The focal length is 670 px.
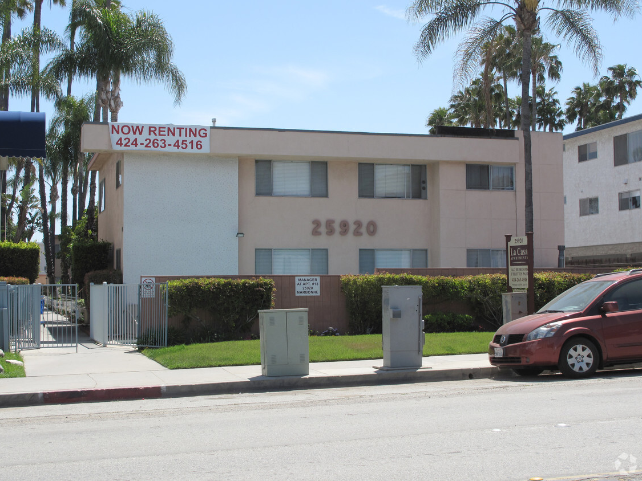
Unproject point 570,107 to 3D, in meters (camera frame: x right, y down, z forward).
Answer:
(19.66, -10.48, 52.38)

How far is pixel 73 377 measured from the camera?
12008mm

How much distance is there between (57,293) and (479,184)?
47.9 ft

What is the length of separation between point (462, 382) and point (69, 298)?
11465 millimetres

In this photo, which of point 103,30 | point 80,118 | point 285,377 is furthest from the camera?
point 80,118

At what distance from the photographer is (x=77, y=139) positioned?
117 feet

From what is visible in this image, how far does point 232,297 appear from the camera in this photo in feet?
56.0

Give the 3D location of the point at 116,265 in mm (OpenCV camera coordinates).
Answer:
(-7029, 874, 22906)

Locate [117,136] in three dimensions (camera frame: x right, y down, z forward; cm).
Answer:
(-636, -325, 2080)

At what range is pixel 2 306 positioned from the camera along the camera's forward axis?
1449 centimetres

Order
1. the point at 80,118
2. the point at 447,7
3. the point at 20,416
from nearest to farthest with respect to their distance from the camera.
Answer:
the point at 20,416
the point at 447,7
the point at 80,118

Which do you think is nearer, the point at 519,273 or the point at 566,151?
the point at 519,273

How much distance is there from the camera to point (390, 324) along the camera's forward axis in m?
12.2

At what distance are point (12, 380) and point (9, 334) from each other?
13.1ft

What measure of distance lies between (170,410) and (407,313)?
482 cm

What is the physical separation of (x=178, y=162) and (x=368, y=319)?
8.17m

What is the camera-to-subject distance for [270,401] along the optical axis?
10000 millimetres

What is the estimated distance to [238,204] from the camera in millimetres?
21953

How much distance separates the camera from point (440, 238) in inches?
909

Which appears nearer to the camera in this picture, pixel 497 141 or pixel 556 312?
pixel 556 312

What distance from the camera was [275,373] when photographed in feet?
38.3

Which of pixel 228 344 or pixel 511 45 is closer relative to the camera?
pixel 228 344

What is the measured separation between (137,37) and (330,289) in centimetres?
1514
